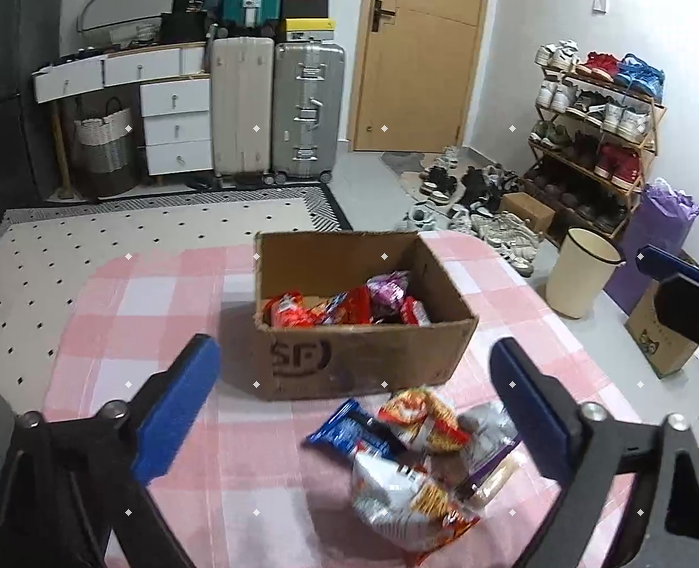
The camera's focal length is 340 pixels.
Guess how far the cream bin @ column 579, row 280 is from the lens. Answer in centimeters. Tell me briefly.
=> Roughly 107.6 centimetres from the viewpoint.
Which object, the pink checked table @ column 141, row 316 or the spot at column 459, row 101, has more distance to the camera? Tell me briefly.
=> The spot at column 459, row 101.
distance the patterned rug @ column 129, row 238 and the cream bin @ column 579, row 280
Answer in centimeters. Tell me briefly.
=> I get 177.1 centimetres.
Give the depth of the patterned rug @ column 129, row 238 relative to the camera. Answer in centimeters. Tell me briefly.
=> Around 120.8 centimetres.
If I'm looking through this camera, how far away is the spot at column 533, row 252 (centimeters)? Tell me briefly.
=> I'd estimate 141.7 centimetres.
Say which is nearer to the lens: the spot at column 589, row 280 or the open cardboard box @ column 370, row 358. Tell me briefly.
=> The open cardboard box @ column 370, row 358.
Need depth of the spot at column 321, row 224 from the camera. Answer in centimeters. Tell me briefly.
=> 148.0 centimetres.
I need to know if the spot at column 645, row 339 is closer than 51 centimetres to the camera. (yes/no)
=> No
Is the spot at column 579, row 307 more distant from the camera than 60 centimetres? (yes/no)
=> Yes
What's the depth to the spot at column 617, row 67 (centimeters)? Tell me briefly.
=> It's 99.9 centimetres away.
